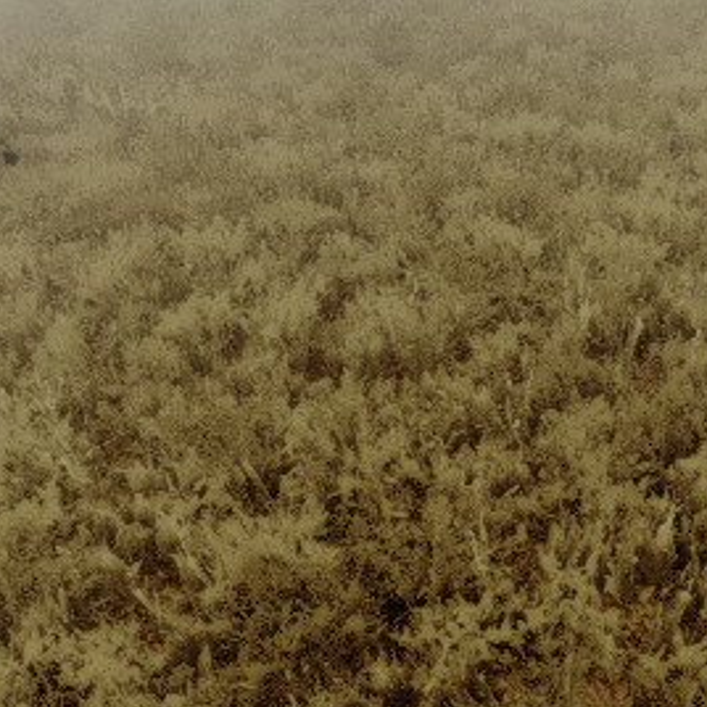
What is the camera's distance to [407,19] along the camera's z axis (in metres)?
12.4

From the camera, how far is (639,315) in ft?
17.4

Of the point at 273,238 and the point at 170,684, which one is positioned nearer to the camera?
the point at 170,684

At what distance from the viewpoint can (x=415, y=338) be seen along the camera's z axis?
553 centimetres

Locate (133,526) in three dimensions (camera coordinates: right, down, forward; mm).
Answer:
(-1045, 855, 4375)

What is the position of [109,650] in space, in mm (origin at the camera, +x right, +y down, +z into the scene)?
(-989, 1248, 3726)

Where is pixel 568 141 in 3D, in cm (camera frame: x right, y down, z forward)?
(211, -206, 798)

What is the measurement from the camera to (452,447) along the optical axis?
478 cm

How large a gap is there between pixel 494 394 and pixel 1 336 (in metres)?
3.66

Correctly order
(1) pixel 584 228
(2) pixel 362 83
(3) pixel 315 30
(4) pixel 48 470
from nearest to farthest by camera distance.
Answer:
(4) pixel 48 470, (1) pixel 584 228, (2) pixel 362 83, (3) pixel 315 30

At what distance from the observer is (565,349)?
5.29 metres

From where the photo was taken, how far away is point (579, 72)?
30.9 feet

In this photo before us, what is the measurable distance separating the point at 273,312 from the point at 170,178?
340 centimetres

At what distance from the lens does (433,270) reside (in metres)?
6.01

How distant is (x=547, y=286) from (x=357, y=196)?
10.3 ft

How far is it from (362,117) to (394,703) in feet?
21.3

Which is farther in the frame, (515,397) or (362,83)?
(362,83)

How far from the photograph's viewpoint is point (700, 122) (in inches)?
294

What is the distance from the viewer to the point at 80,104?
1070 centimetres

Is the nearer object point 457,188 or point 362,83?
point 457,188

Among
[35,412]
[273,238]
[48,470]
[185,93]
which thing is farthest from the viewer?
[185,93]

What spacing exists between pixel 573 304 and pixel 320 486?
7.38 feet

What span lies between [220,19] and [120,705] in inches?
495
